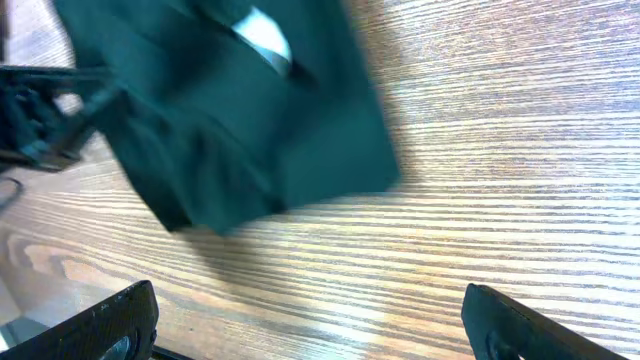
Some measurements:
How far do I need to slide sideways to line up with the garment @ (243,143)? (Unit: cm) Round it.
6cm left

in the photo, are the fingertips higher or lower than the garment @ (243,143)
Lower

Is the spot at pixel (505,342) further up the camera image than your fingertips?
No

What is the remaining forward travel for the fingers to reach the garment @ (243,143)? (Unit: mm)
Approx. 156mm

